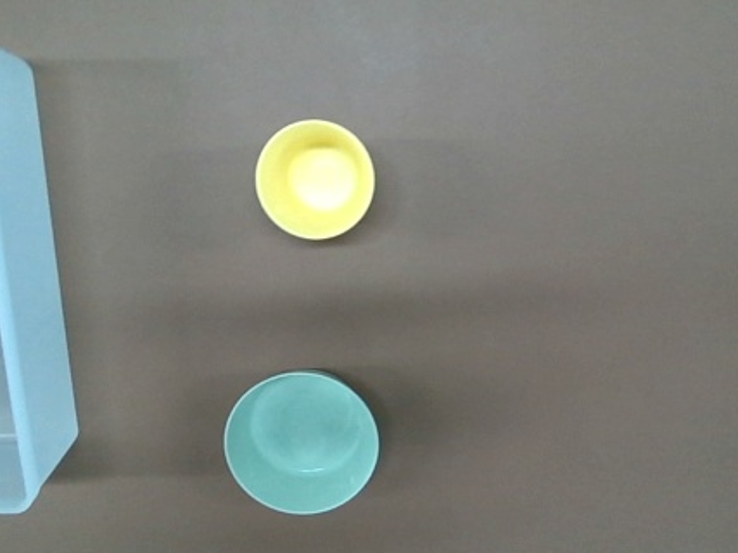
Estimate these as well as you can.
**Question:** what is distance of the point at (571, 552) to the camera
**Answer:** about 58.6 cm

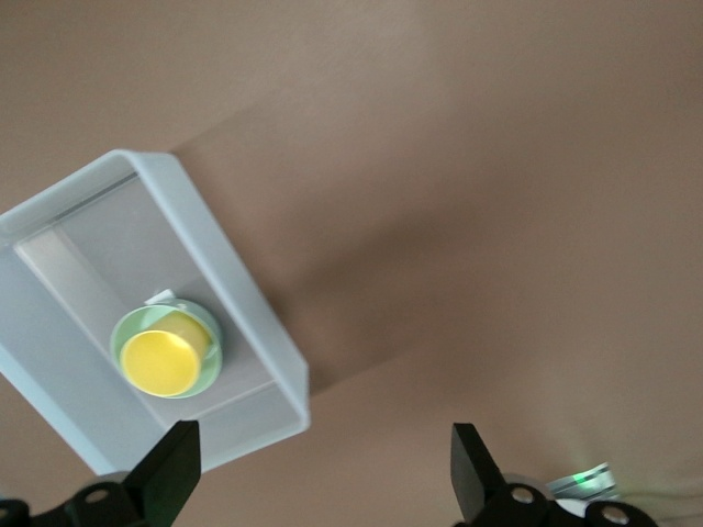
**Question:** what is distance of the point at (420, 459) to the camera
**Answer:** about 59.2 cm

